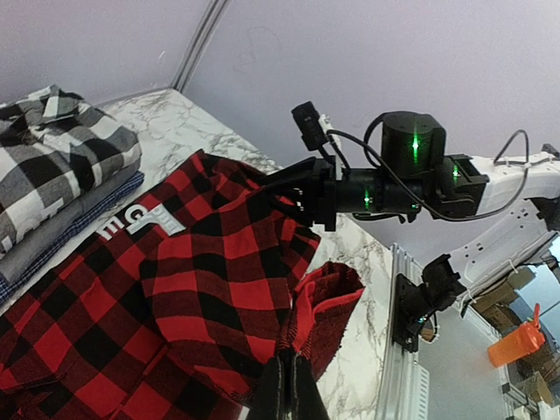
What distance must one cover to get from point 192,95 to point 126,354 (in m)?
0.69

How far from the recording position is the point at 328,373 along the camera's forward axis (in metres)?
0.37

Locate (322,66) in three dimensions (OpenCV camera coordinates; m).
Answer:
(0.083, -0.336, 0.607)

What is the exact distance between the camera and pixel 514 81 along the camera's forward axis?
468mm

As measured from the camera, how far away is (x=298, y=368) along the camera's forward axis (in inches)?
3.16

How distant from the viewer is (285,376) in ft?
0.27

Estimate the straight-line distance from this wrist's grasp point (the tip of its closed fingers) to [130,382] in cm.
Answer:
23.2

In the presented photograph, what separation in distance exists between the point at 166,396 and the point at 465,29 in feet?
2.61

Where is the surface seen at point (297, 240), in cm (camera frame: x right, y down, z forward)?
(2.0, 4.2, 51.0)

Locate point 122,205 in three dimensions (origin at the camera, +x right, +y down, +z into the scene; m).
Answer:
(-0.232, -0.015, 0.377)

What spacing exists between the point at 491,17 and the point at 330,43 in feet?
1.23

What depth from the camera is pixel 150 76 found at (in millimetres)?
597

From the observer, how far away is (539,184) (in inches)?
12.59

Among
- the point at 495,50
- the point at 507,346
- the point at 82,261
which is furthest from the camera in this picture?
the point at 507,346

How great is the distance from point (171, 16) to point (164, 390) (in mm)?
669

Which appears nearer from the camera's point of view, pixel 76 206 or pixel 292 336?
pixel 292 336

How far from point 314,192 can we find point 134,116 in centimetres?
42.2

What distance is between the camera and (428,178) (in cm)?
31.6

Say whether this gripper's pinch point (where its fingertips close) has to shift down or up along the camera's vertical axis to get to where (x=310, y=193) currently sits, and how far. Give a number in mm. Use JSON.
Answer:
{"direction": "up", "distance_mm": 79}

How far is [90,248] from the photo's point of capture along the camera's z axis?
29.7 centimetres

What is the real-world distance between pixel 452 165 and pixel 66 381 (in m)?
0.49

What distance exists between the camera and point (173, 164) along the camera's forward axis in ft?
1.61

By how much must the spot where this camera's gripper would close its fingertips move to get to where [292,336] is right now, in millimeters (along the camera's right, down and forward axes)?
(2, -9, 8)

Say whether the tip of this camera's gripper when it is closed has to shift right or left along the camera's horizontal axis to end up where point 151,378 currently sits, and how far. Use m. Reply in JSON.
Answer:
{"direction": "left", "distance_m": 0.135}

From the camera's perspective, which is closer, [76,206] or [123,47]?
[76,206]

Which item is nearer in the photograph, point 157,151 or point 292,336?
point 292,336

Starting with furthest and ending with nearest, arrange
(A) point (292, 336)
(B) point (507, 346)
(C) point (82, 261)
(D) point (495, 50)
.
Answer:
(B) point (507, 346) > (D) point (495, 50) > (C) point (82, 261) > (A) point (292, 336)
